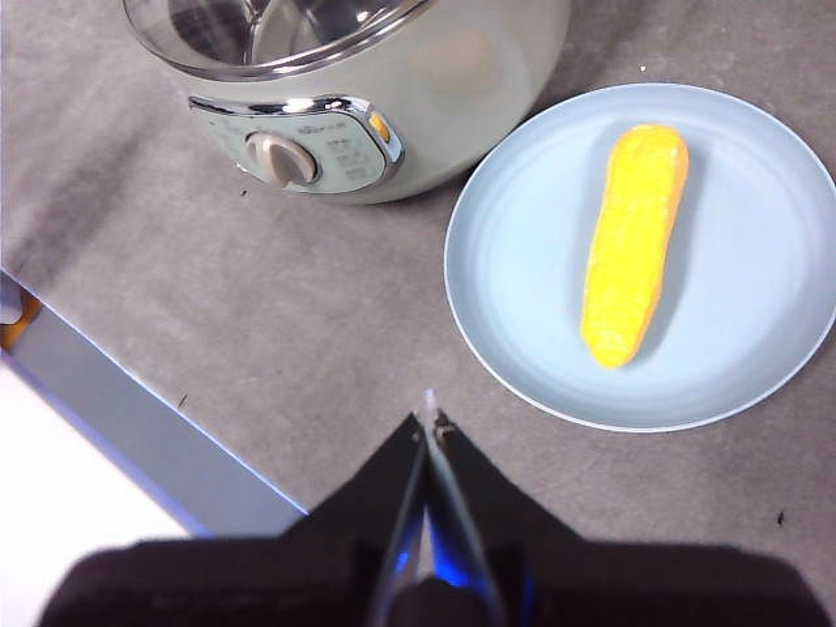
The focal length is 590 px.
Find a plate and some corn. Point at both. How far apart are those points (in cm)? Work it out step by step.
Plate: at (771, 261), depth ≈ 30.5 cm
Corn: at (634, 241), depth ≈ 29.7 cm
Difference across the image ≈ 7.4 cm
Depth difference = 30.5 − 29.7 = 0.8 cm
Distance = √(difference across the image² + depth difference²) = √(7.4² + 0.8²) = 7.4 cm
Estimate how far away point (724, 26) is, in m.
0.368
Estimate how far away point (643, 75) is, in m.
0.374
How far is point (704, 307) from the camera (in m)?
0.308
